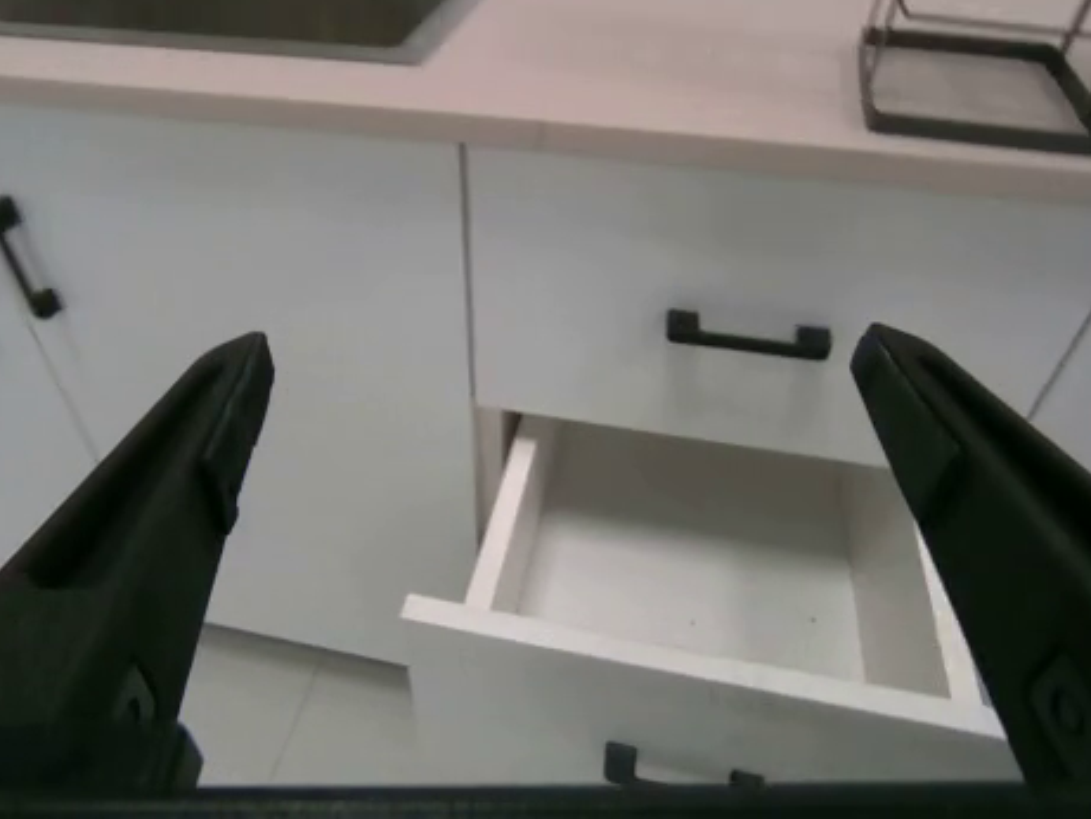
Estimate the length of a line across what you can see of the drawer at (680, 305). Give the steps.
True size ~ 35.5 cm
Opposite edges: (471, 285), (1067, 344)
Size in pixels = sqrt((1067 - 471)**2 + (344 - 285)**2) = 599 px
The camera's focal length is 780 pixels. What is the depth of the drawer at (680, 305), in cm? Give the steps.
Distance from the camera = focal length * true size / size in pixels = 780 * 35.5 / 599 = 46.2 cm
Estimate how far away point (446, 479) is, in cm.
64.8
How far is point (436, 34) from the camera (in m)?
0.525
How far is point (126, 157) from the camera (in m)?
0.509
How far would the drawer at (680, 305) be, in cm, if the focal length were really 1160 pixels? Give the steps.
Distance from the camera = focal length * true size / size in pixels = 1160 * 35.5 / 599 = 68.7 cm
